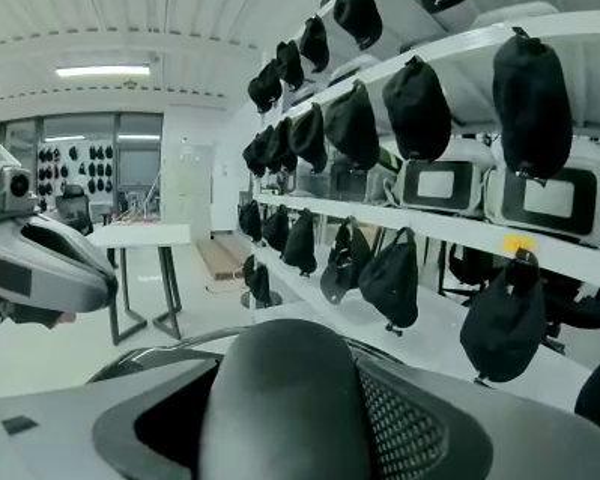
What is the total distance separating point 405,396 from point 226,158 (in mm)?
4614

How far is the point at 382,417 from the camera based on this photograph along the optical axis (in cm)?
7.4

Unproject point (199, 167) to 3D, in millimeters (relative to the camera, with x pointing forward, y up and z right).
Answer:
(3826, 1338, -1825)

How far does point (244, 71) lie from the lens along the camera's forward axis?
2.91 meters

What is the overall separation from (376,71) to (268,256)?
3.562 feet

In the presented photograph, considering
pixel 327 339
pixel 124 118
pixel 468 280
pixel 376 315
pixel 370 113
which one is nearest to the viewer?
pixel 327 339

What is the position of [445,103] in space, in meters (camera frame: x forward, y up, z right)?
(0.408, 0.295, 0.316)

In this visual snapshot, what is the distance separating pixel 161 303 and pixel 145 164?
2974mm

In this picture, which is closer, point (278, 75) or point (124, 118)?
point (278, 75)

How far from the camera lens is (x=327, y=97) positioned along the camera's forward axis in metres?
0.77

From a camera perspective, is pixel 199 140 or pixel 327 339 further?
pixel 199 140

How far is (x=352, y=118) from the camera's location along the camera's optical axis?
56.3 centimetres

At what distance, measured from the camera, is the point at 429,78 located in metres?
0.39

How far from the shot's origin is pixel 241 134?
4.21 m

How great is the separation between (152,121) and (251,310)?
13.485 ft

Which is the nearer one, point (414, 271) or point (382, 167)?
point (414, 271)

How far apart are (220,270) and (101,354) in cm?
163.2

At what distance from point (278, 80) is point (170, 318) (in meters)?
1.80

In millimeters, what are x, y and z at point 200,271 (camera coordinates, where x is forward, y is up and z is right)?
(2828, -417, -1319)

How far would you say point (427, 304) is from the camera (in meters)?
0.88

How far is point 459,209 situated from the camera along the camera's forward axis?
0.59 metres

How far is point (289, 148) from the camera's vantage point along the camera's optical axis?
3.289 feet

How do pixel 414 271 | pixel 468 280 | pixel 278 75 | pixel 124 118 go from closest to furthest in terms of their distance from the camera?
pixel 414 271 → pixel 278 75 → pixel 468 280 → pixel 124 118
